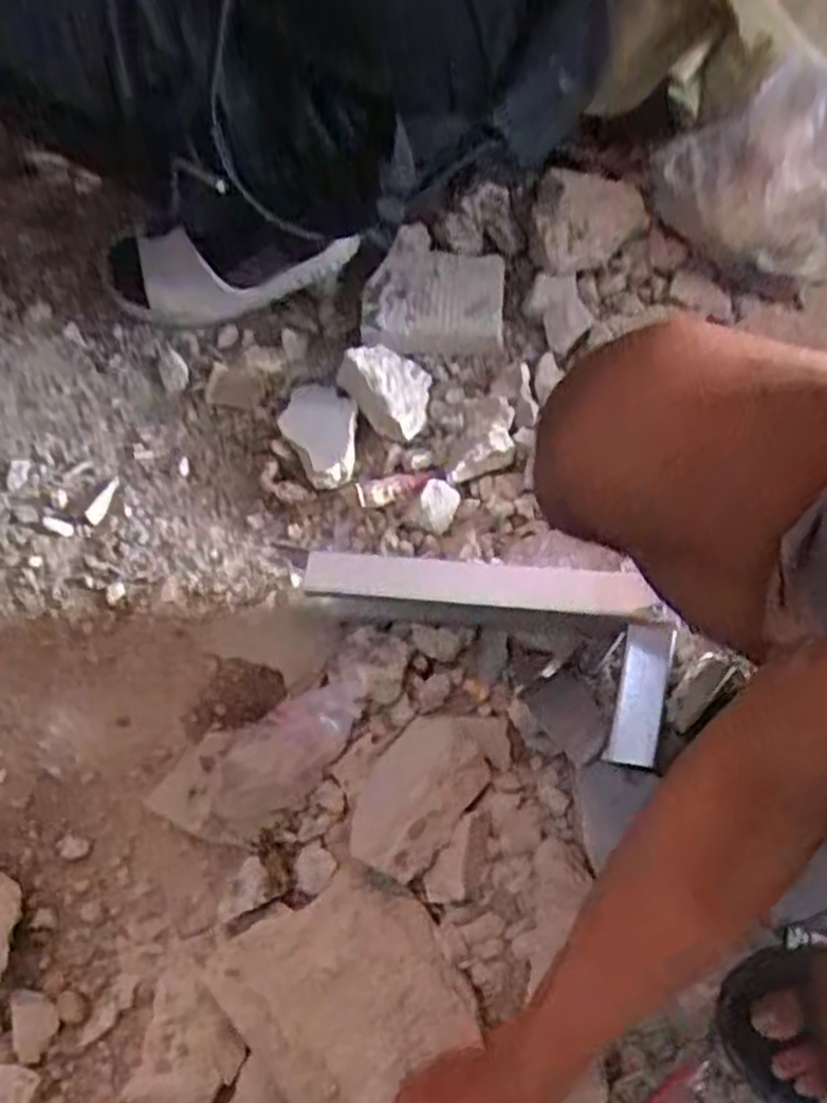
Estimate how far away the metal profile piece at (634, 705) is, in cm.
61.2
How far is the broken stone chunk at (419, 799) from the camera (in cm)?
63.8
